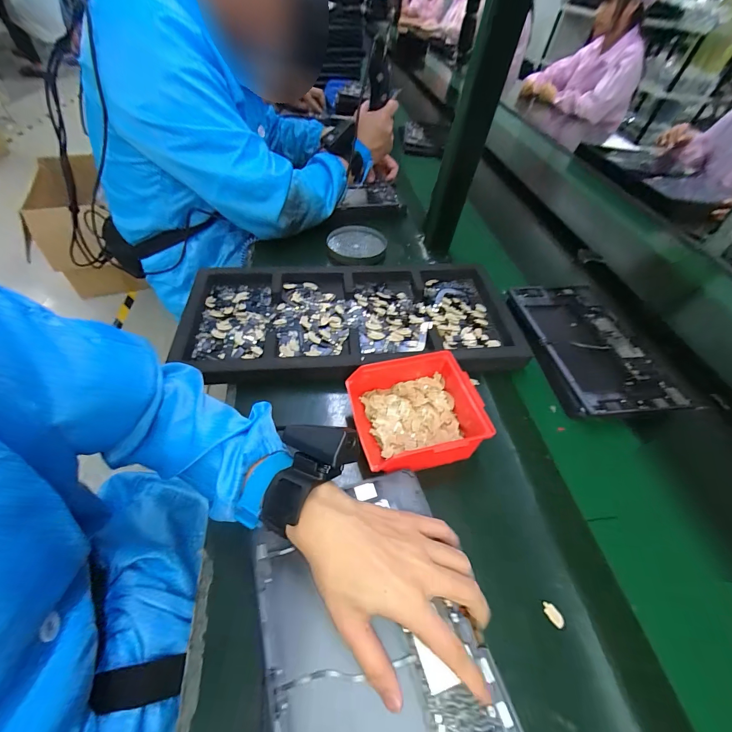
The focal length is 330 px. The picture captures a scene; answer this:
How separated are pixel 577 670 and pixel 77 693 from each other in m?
0.396

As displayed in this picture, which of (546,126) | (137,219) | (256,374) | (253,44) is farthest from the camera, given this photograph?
(546,126)

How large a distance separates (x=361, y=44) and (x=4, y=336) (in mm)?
1476

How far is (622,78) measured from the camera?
4.117ft

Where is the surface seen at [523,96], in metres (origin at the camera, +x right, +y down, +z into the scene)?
(0.761, -1.310, 1.642)

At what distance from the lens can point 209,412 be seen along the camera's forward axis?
1.036 ft

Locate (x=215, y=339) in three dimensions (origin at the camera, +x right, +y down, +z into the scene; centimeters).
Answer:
(-21.2, -3.7, 45.9)

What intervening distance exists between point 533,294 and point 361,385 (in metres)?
0.364

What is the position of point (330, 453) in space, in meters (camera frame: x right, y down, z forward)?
(-0.030, 0.073, 0.272)

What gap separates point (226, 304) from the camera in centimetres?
50.1

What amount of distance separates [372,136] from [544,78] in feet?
4.915

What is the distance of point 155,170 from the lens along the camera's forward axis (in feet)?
1.786

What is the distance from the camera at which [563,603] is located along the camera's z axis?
1.010ft

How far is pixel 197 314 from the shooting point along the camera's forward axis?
499 mm

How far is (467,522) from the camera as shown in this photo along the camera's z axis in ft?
1.156

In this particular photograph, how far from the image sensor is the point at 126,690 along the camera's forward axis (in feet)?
0.946

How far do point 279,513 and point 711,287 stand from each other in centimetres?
99.2

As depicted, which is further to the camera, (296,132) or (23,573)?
(296,132)

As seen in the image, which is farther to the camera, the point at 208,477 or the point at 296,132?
the point at 296,132

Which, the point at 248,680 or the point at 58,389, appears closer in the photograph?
the point at 58,389

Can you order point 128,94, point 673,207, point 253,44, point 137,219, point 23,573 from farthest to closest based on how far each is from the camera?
point 673,207, point 253,44, point 137,219, point 128,94, point 23,573

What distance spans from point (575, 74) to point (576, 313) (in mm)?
1494

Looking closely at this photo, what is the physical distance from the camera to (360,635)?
241 millimetres
